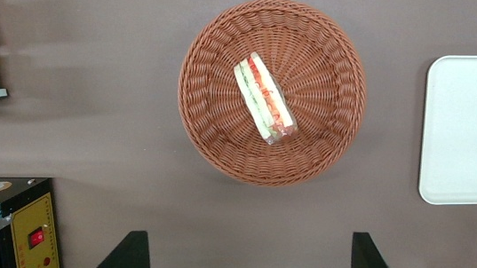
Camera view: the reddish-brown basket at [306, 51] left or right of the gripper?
Right

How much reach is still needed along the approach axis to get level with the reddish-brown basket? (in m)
0.426 m

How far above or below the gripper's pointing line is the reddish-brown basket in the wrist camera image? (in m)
Up: 0.107 m

